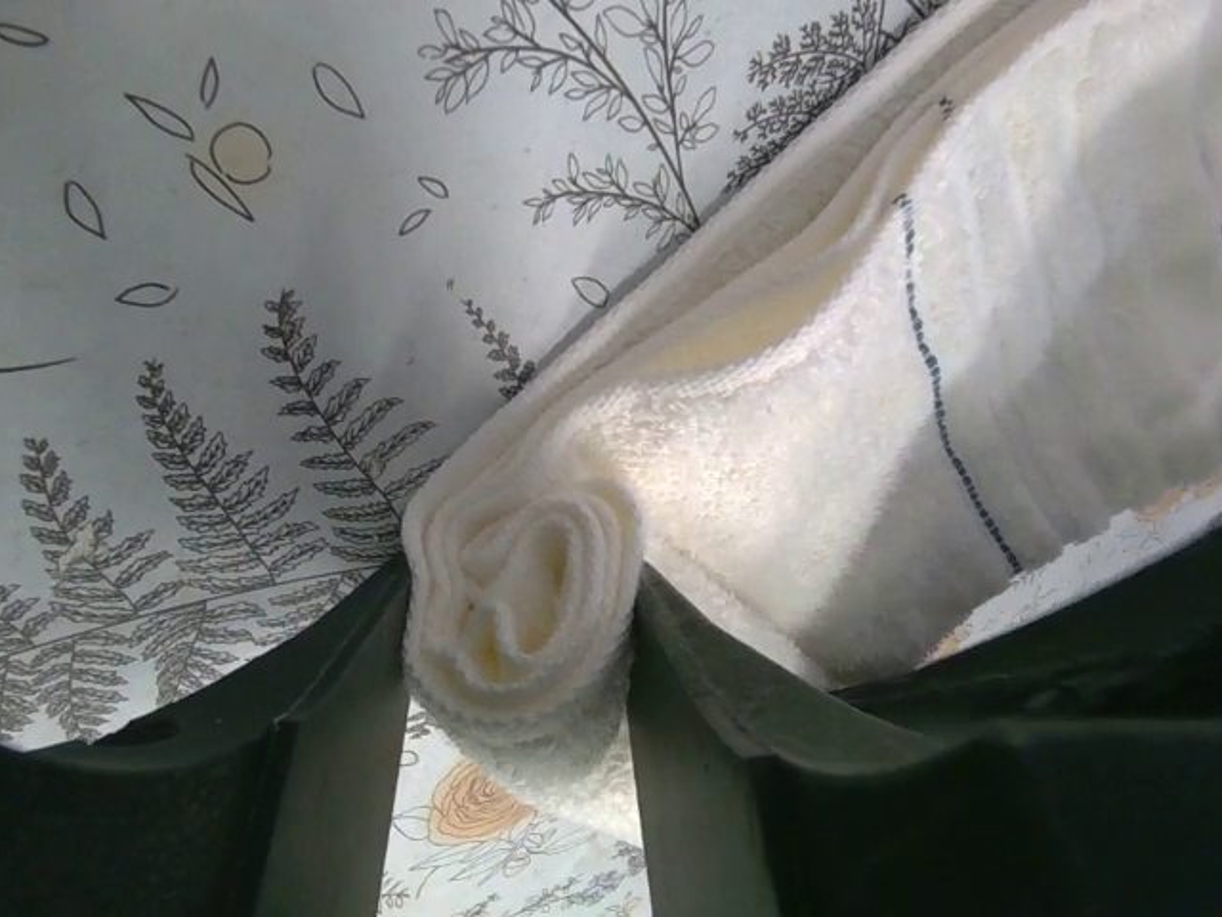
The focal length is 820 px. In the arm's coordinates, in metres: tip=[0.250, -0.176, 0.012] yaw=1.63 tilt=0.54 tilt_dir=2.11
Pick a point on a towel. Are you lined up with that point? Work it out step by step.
Towel: at (934, 358)
Going straight down, the gripper lands at: (492, 541)
Error right in the picture ~ 0.095 m
Error up in the picture ~ 0.021 m
Picture right, in the arm's axes = (cos(yaw), sin(yaw)) = (cos(1.63), sin(1.63)) = (-0.059, 0.998)
Picture up, in the arm's axes = (-sin(yaw), cos(yaw)) = (-0.998, -0.059)
Move = error right * picture right + error up * picture up = 0.095 * (-0.059, 0.998) + 0.021 * (-0.998, -0.059) = (-0.027, 0.094) m
Goal = tip + move = (0.250, -0.176) + (-0.027, 0.094) = (0.223, -0.082) m
Length of the move = sqrt((-0.027)**2 + 0.094**2) = 0.098 m
Lined up (within 0.02 m)? 0.098 >= 0.02, so no
